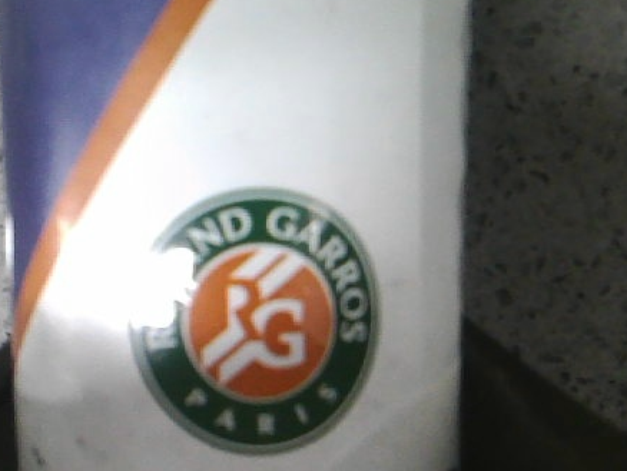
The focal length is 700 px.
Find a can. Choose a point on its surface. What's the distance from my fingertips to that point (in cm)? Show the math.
Where the fingertips would meet: at (245, 373), depth ≈ 11.7 cm
Can: at (234, 27), depth ≈ 7.4 cm
Ahead = object depth − fingertip depth = 7.4 − 11.7 = -4.3 cm
Right of the fingertips ≈ -0.2 cm
Down from the fingertips ≈ -4.8 cm
Distance = √(ahead² + right² + down²) = √((-4.3)² + (-0.2)² + (-4.8)²) = 6.4 cm
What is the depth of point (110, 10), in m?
0.078
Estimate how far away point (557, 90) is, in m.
0.133
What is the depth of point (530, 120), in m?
0.135
